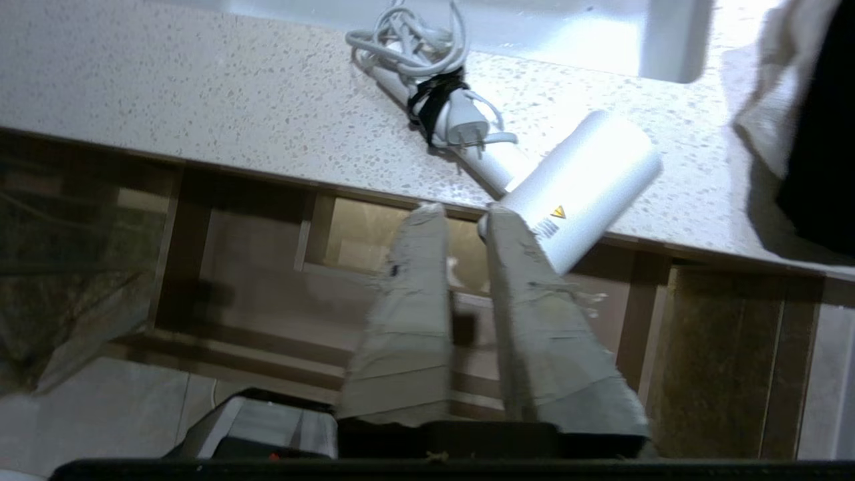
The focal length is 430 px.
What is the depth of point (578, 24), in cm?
48.8
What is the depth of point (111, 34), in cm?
39.1
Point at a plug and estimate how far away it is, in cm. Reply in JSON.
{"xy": [467, 125], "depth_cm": 33.9}
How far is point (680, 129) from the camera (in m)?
0.376
